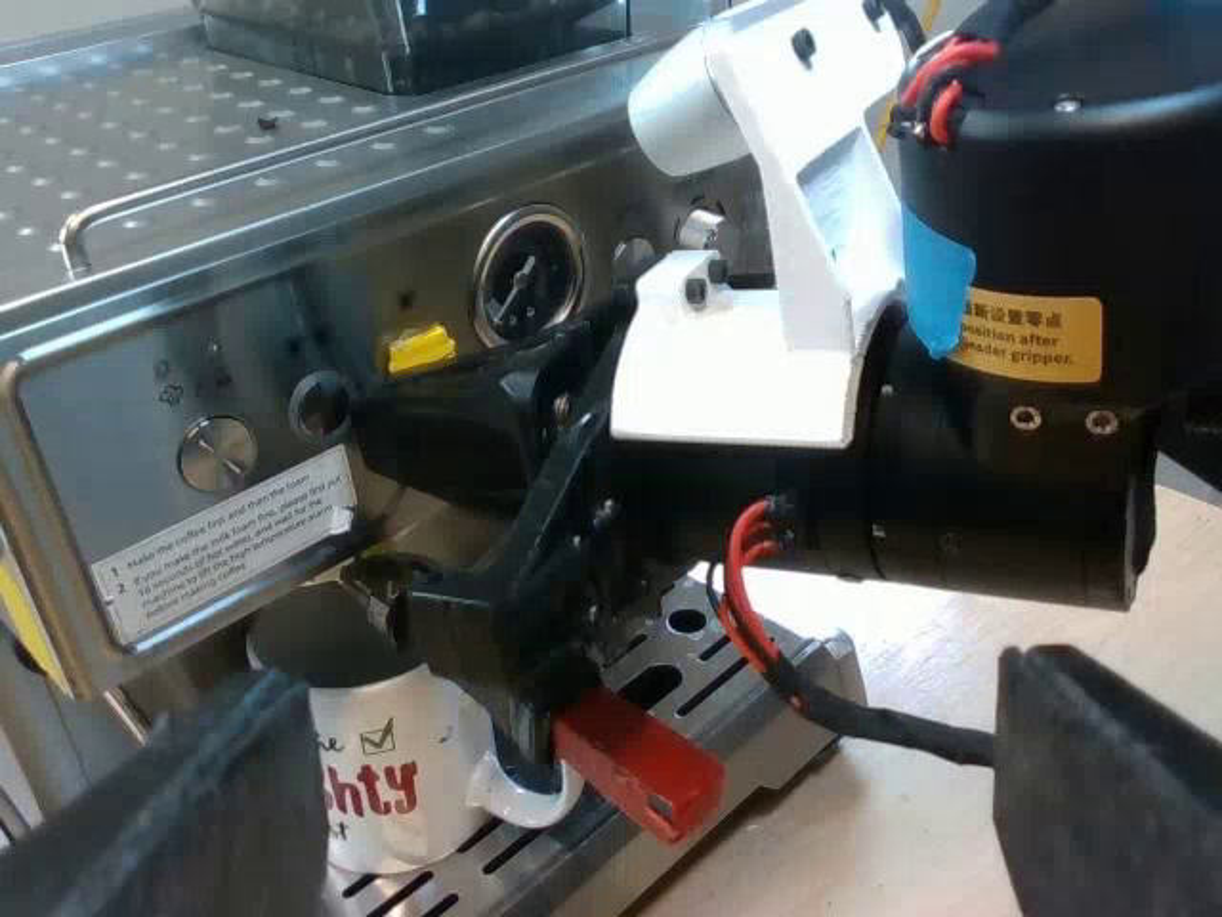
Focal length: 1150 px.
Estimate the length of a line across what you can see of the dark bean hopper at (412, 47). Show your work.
Actual span ≈ 14.3 cm
Endpoints: (210, 47), (590, 47)
Span in pixels = 590 - 210 = 380 px
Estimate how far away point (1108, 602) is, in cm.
22.6
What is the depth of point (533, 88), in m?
0.346
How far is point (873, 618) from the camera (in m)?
0.636
